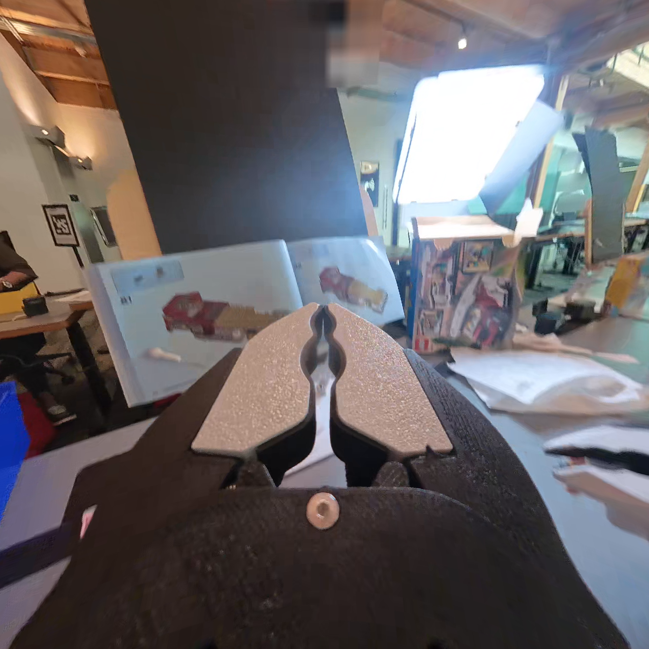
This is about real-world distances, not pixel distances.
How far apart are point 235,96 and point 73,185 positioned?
634.3 cm

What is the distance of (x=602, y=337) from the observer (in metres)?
0.758

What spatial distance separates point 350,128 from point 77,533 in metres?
5.590

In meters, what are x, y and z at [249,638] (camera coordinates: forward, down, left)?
(0.037, 0.043, 0.010)

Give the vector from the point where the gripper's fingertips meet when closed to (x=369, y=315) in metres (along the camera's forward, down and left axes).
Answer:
(0.233, -0.003, -0.063)

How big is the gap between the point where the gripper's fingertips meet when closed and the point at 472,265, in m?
0.525

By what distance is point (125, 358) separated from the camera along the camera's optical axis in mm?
238

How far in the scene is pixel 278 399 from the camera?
0.077 metres

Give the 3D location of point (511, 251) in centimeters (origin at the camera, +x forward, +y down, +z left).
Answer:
(54.2, -14.6, -37.3)

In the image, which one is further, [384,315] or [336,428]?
[384,315]

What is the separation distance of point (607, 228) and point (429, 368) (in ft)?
4.275

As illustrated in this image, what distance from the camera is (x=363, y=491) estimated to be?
2.08 inches

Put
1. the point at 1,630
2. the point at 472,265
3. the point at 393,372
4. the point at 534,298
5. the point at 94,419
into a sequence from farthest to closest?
the point at 534,298 → the point at 94,419 → the point at 472,265 → the point at 1,630 → the point at 393,372

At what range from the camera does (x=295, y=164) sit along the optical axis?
0.343 meters

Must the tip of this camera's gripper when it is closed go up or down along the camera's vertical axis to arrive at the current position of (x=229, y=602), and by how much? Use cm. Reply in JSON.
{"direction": "down", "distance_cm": 4.9}

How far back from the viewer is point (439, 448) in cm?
6.5

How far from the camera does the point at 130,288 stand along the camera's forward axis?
232 millimetres

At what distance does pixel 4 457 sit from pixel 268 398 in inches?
19.21

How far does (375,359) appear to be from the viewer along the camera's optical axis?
3.60 inches

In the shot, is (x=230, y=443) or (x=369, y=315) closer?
(x=230, y=443)

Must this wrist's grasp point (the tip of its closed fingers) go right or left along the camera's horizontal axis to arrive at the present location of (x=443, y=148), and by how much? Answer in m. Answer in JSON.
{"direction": "right", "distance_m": 0.246}

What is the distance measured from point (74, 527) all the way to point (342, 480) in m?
0.304

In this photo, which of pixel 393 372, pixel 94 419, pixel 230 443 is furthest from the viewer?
pixel 94 419

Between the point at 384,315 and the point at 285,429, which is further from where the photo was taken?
the point at 384,315

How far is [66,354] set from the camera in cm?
225.1

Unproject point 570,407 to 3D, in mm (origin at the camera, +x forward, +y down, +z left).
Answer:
(431, 131, -389)

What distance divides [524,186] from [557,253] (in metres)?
1.403
